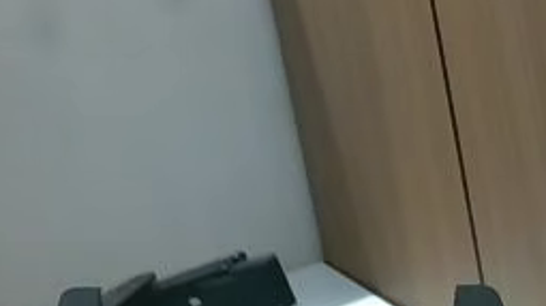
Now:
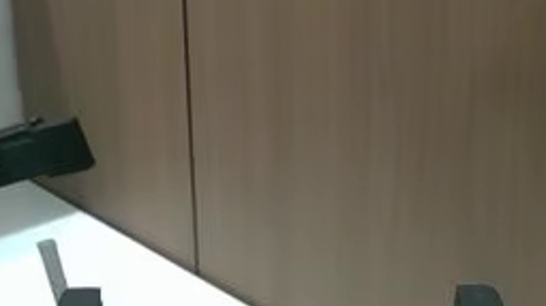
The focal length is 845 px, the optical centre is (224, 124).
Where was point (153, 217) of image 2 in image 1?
[442, 300]
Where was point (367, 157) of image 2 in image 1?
out of view
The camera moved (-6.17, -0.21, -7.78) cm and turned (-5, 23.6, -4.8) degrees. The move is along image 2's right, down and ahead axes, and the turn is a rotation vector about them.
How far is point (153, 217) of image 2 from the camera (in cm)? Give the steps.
Match in image 1: (442, 300)
Lens distortion: small
Corrected for the turn = (442, 300) rotated by (5, -23.6, 4.8) degrees = (76, 224)
Disparity in x = 76 - 153 = -77 px
Pixels from centre = 76 - 224 = -148 px
Depth = (focal length * move right - pixels from centre * move ahead) / disparity = (845 * (-6.17) - (-148) * (-7.78)) / (-77) = (-5213.65 - 1151.44) / (-77) = -6365.09 / (-77) = 82.7 cm
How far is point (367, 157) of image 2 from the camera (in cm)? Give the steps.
Match in image 1: out of view, so can't triangulate
Depth by eye ~ 58.1 cm
